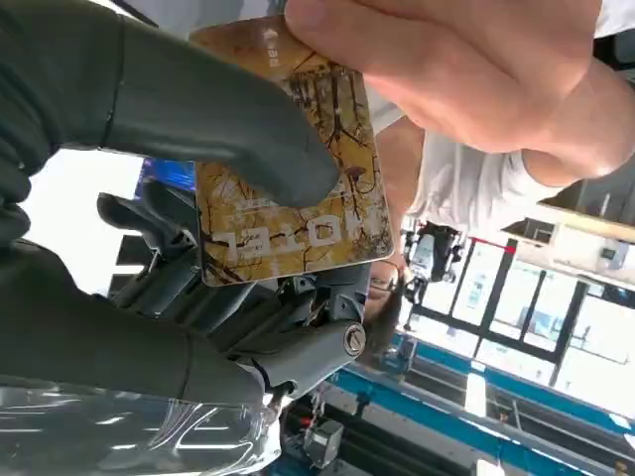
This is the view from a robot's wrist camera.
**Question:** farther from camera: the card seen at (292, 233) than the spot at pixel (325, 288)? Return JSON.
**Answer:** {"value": false}

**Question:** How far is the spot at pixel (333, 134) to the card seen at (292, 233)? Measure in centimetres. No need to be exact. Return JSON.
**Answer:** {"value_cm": 3}

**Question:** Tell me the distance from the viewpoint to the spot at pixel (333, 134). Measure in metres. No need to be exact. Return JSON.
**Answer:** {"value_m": 0.12}

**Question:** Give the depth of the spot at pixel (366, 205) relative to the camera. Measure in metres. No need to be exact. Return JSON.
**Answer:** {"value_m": 0.12}

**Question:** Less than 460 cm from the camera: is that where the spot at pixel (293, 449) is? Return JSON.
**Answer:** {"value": true}

